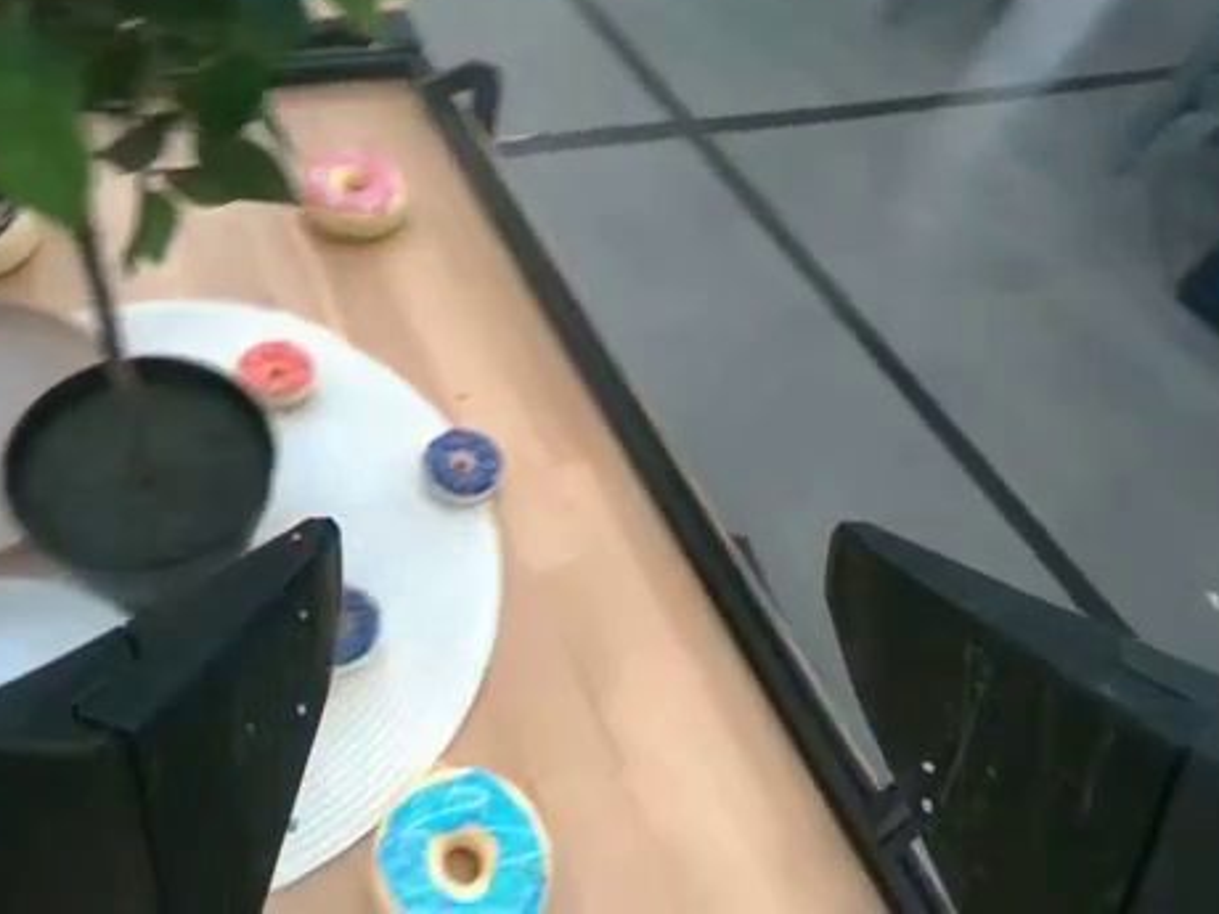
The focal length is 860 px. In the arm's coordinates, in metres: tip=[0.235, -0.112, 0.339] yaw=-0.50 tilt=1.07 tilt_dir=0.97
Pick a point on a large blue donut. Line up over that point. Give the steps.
Large blue donut: at (454, 857)
Where the gripper would land: below the picture
Gap right in the picture ≈ 0.031 m
Gap up in the picture ≈ 0.049 m
Picture right, in the arm's axes = (cos(yaw), sin(yaw)) = (cos(-0.50), sin(-0.50)) = (0.878, -0.479)
Picture up, in the arm's axes = (-sin(yaw), cos(yaw)) = (0.479, 0.878)
Move = gap right × picture right + gap up × picture up = 0.031 × (0.878, -0.479) + 0.049 × (0.479, 0.878) = (0.051, 0.028) m
New position = tip + move = (0.235, -0.112) + (0.051, 0.028) = (0.286, -0.084) m
Length of the move = √(0.051² + 0.028²) = 0.058 m
Already lined up (within 0.02 m)? 0.058 ≥ 0.02, so no
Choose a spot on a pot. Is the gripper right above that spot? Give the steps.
Pot: at (141, 491)
Where the gripper would land: below the picture
Gap right in the picture ≈ -0.131 m
Gap up in the picture ≈ 0.181 m
Picture right, in the arm's axes = (cos(yaw), sin(yaw)) = (cos(-0.50), sin(-0.50)) = (0.878, -0.479)
Picture up, in the arm's axes = (-sin(yaw), cos(yaw)) = (0.479, 0.878)
Move = gap right × picture right + gap up × picture up = -0.131 × (0.878, -0.479) + 0.181 × (0.479, 0.878) = (-0.028, 0.222) m
New position = tip + move = (0.235, -0.112) + (-0.028, 0.222) = (0.207, 0.110) m
Length of the move = √((-0.028)² + 0.222²) = 0.224 m
Lined up (within 0.02 m)? 0.224 ≥ 0.02, so no
